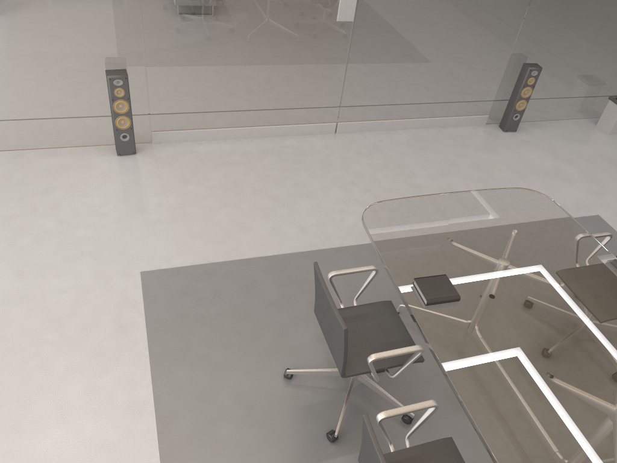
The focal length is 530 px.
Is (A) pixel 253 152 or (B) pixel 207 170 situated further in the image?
(A) pixel 253 152

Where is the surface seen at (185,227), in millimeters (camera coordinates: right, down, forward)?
(-889, -28, 3874)

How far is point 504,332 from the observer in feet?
8.14

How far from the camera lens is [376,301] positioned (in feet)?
11.6

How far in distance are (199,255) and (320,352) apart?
1.11 meters

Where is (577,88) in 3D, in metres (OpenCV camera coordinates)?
(2.90, -1.54, 5.75)

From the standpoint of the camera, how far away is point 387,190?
4.53 metres

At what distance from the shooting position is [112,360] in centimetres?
296

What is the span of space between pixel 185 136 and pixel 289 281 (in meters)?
1.88

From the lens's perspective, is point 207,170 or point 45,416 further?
point 207,170

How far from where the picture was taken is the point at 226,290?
345 cm

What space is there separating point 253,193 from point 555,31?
3386 millimetres

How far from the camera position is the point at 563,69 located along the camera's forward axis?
5.52 meters

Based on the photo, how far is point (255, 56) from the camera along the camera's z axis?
4428mm

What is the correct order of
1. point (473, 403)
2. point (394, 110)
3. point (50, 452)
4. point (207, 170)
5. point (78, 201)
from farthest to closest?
point (394, 110)
point (207, 170)
point (78, 201)
point (50, 452)
point (473, 403)

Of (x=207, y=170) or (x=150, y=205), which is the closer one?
(x=150, y=205)

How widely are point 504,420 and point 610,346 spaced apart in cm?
76

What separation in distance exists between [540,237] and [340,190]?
1789 mm

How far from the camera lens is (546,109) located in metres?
5.82

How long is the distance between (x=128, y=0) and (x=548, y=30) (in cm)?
385

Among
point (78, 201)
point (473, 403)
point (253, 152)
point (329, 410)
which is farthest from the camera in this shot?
point (253, 152)

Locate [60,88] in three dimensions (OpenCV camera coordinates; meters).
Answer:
(-1.92, -1.10, 4.14)

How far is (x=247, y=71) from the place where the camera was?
4494 millimetres
